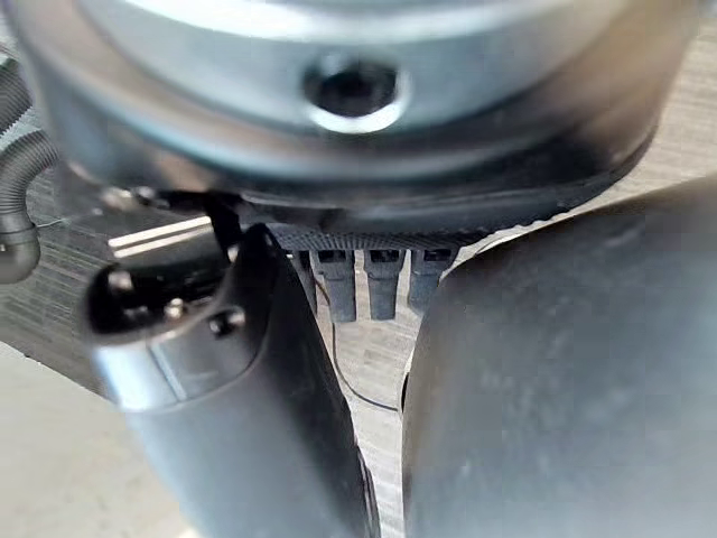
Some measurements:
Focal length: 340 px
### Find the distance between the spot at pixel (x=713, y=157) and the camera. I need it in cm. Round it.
roughly 53 centimetres

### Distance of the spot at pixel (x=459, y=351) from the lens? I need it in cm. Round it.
roughly 8 centimetres

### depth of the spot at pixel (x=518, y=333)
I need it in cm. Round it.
roughly 7 centimetres

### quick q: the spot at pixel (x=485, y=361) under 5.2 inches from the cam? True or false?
true

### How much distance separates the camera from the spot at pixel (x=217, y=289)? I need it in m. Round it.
roughly 0.06 metres

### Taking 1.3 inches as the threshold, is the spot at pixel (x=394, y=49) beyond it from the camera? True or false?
true

